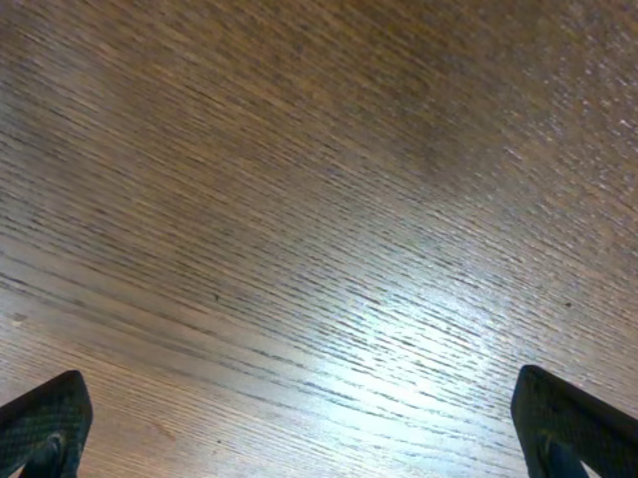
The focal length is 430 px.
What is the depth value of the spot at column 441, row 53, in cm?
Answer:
Approximately 9.7 centimetres.
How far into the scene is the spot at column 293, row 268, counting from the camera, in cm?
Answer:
Maybe 12.5 centimetres.
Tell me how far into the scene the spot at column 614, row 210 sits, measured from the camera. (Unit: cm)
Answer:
11.7 centimetres from the camera.
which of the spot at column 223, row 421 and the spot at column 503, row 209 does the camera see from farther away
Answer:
The spot at column 223, row 421 is further away.
